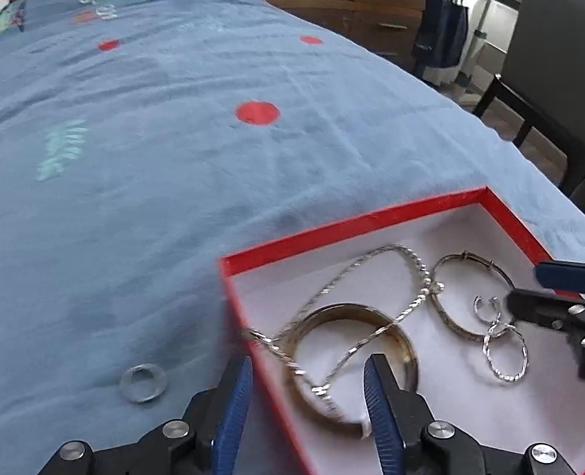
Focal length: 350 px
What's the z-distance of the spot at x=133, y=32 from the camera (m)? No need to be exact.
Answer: The spot at x=133, y=32 sits about 0.53 m away.
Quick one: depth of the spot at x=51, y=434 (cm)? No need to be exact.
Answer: About 13 cm.
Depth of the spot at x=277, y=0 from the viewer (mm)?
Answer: Maybe 1164 mm.
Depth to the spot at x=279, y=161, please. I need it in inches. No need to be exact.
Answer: Roughly 11 in from the viewpoint.
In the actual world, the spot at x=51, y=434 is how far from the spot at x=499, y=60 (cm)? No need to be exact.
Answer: ~190 cm
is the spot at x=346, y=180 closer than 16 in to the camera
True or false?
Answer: true
